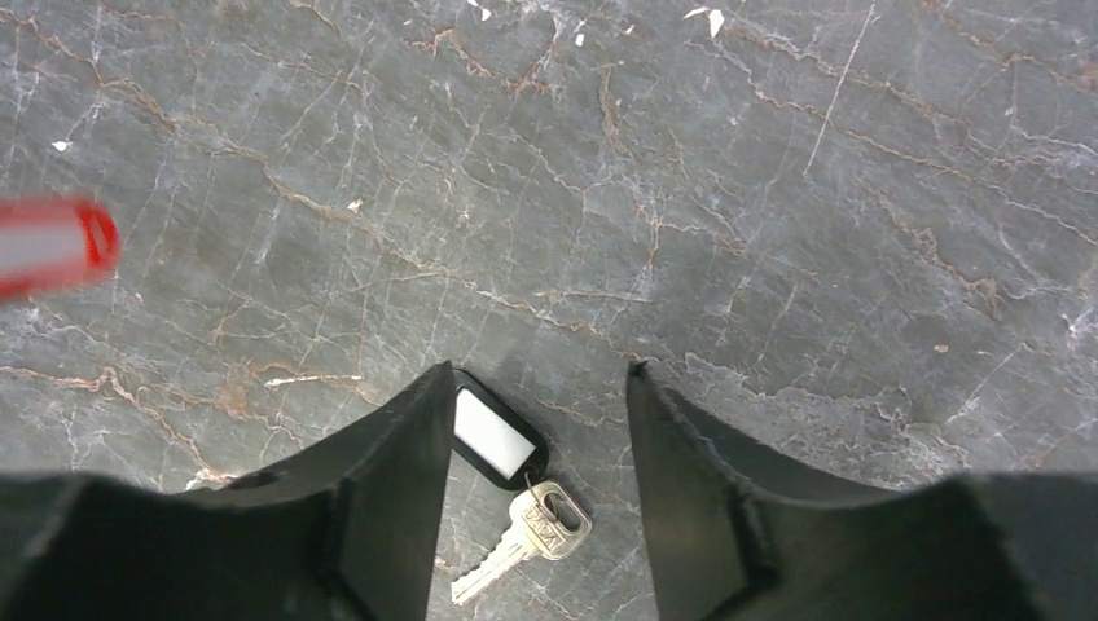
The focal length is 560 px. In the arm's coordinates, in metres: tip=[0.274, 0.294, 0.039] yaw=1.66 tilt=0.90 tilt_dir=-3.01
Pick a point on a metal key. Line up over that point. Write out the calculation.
Metal key: pixel (539, 536)
Going straight down, the gripper lands at: (546, 365)
Offset right in the picture ~ -0.003 m
Offset up in the picture ~ -0.055 m
Picture right, in the arm's axes = (cos(yaw), sin(yaw)) = (cos(1.66), sin(1.66)) = (-0.089, 0.996)
Picture up, in the arm's axes = (-sin(yaw), cos(yaw)) = (-0.996, -0.089)
Move = offset right * picture right + offset up * picture up = -0.003 * (-0.089, 0.996) + (-0.055) * (-0.996, -0.089) = (0.055, 0.002) m
Goal = tip + move = (0.274, 0.294) + (0.055, 0.002) = (0.329, 0.296) m
Distance to move = sqrt(0.055**2 + 0.002**2) = 0.055 m
Already lined up (within 0.02 m)? 0.055 >= 0.02, so no
